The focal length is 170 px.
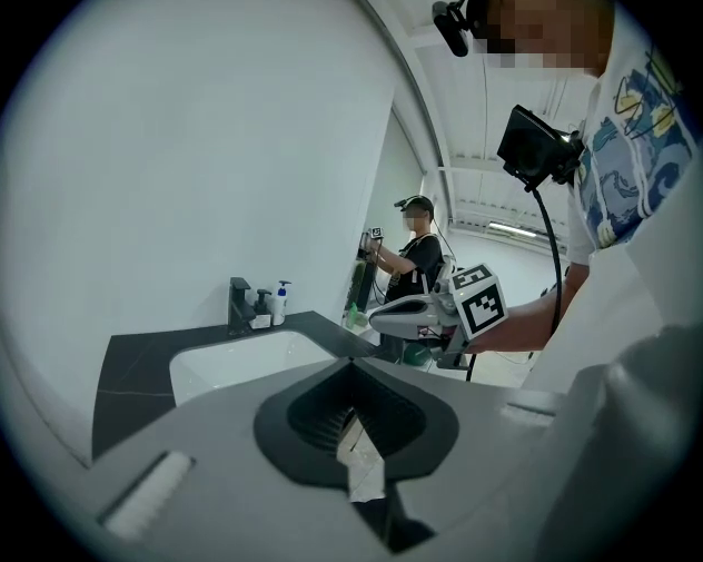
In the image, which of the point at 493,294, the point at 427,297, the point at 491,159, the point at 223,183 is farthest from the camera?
the point at 491,159

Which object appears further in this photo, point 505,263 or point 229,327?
point 505,263

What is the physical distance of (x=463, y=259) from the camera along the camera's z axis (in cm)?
358.8

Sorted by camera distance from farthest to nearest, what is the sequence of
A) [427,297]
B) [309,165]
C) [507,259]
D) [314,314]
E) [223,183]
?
[507,259]
[314,314]
[309,165]
[223,183]
[427,297]

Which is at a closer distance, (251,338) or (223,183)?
(223,183)

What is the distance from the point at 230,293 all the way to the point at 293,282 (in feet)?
0.913

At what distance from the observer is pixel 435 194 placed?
7.717ft

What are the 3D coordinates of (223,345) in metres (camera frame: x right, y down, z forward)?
(-0.378, 0.191, 0.409)

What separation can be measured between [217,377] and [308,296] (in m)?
0.501

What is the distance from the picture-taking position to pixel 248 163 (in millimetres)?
416

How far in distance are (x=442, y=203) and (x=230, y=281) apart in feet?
11.550

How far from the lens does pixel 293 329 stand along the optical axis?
1.995 feet

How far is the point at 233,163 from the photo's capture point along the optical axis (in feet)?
1.247

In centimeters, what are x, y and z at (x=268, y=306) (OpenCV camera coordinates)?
(-31.2, 9.7, 59.4)

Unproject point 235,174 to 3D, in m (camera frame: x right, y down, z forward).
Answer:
(-0.354, -0.324, 0.399)

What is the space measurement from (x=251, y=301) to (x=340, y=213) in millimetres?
573

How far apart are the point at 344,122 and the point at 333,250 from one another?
0.647 m

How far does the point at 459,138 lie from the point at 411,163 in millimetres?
762

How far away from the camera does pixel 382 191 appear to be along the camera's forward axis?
4.543ft

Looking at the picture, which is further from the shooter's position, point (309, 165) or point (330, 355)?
point (309, 165)

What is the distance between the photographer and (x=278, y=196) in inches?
21.14

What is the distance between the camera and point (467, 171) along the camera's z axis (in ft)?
5.928

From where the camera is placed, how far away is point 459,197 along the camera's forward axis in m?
2.815
